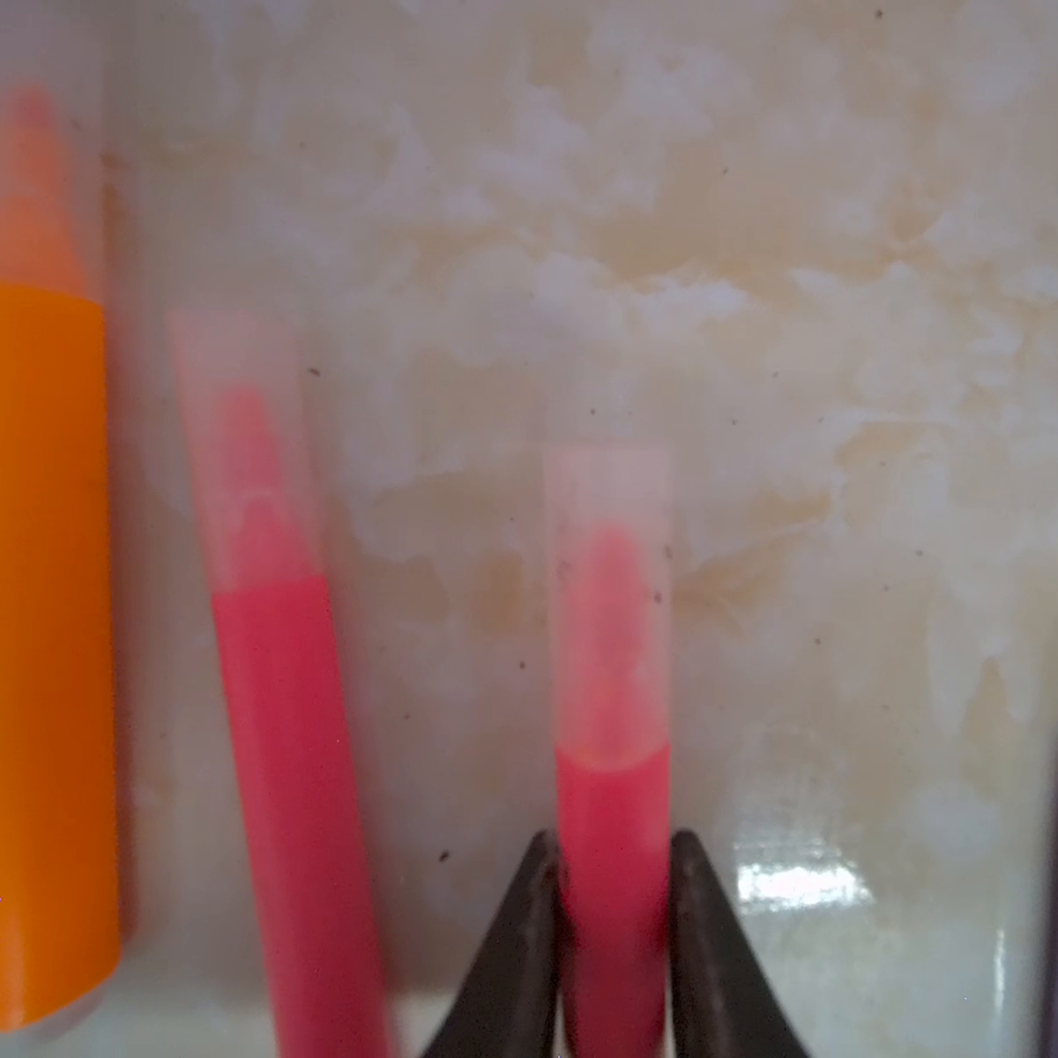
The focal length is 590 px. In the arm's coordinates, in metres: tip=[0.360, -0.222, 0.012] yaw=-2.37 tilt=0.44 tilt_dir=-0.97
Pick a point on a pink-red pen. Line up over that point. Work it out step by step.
Pink-red pen: at (612, 825)
Where the gripper would land: (605, 871)
Error right in the picture ~ 0.001 m
Error up in the picture ~ 0.012 m
Picture right, in the arm's axes = (cos(yaw), sin(yaw)) = (cos(-2.37), sin(-2.37)) = (-0.717, -0.697)
Picture up, in the arm's axes = (-sin(yaw), cos(yaw)) = (0.697, -0.717)
Move = error right * picture right + error up * picture up = 0.001 * (-0.717, -0.697) + 0.012 * (0.697, -0.717) = (0.008, -0.009) m
New position = tip + move = (0.360, -0.222) + (0.008, -0.009) = (0.368, -0.231) m
Length of the move = sqrt(0.008**2 + (-0.009)**2) = 0.012 m
Lined up to begin with (within 0.02 m)? 0.012 < 0.02, so yes
